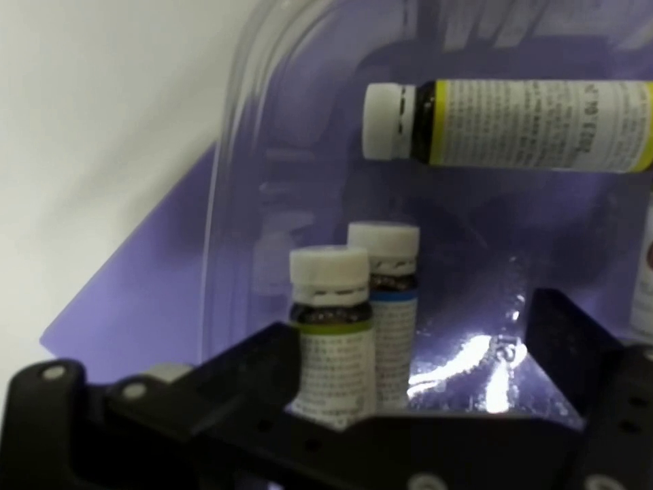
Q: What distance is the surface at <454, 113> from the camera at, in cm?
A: 13.9 centimetres.
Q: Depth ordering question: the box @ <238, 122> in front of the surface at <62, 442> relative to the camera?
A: No.
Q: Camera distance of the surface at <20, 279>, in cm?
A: 17.1 centimetres.
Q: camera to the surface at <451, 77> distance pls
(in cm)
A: 16.2 centimetres.
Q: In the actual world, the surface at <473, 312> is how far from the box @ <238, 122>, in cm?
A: 10.4 centimetres.
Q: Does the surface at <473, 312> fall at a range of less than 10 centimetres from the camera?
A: No.
